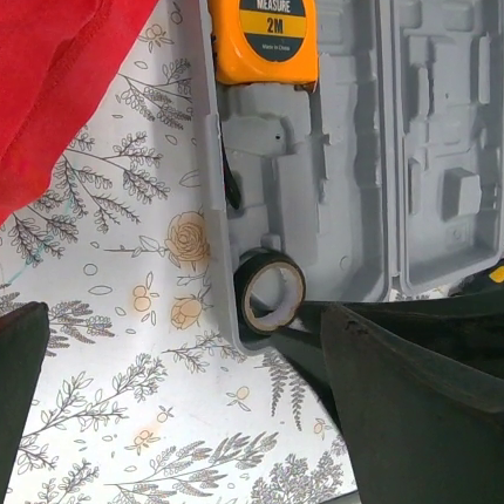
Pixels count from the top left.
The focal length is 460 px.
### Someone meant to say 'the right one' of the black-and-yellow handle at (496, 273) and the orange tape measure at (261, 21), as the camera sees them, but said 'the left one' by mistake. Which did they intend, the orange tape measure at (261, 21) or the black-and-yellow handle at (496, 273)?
the black-and-yellow handle

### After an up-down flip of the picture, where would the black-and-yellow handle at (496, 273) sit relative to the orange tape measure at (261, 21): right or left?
right

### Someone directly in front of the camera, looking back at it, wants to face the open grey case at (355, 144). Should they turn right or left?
left

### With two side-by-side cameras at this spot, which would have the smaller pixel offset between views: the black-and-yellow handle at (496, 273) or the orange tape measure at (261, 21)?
the black-and-yellow handle

